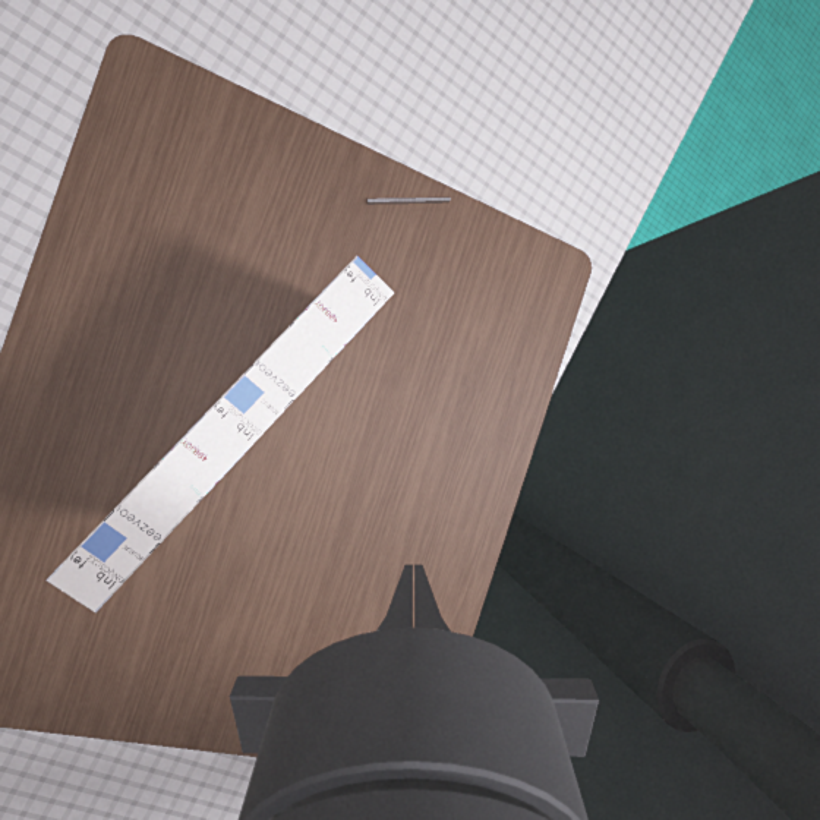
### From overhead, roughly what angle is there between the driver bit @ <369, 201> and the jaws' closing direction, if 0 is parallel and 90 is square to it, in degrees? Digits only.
7

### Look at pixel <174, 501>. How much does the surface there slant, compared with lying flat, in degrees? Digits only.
0

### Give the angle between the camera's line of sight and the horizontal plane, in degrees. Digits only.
76

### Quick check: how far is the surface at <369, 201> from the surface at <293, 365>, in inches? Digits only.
7.4

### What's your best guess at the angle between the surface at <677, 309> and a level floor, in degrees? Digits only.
90

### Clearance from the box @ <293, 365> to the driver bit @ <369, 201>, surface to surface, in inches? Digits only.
3.1

